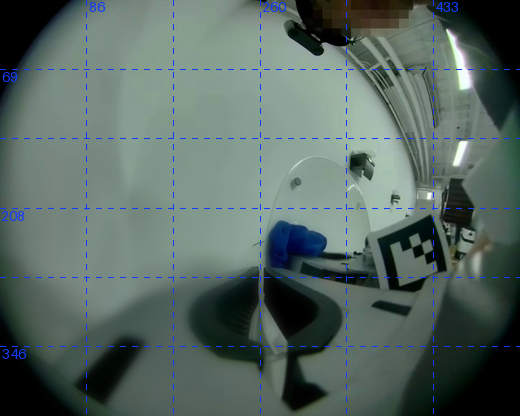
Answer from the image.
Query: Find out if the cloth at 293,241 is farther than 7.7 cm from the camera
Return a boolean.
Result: true
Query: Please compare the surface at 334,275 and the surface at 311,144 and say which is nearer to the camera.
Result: the surface at 334,275
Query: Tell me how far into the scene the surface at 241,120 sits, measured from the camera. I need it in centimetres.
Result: 41.3 cm
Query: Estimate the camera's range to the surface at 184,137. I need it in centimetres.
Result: 35.5 cm
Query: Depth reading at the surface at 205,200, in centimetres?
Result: 41.1 cm
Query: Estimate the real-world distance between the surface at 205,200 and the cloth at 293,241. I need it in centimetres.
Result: 34.7 cm
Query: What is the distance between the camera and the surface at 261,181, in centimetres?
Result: 47.6 cm
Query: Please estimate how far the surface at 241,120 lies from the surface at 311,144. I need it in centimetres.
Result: 35.1 cm
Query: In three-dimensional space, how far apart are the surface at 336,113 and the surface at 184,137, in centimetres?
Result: 85.0 cm
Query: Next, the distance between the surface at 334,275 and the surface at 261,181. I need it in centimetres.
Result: 41.3 cm
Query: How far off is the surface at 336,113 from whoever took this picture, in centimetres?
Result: 58.1 cm
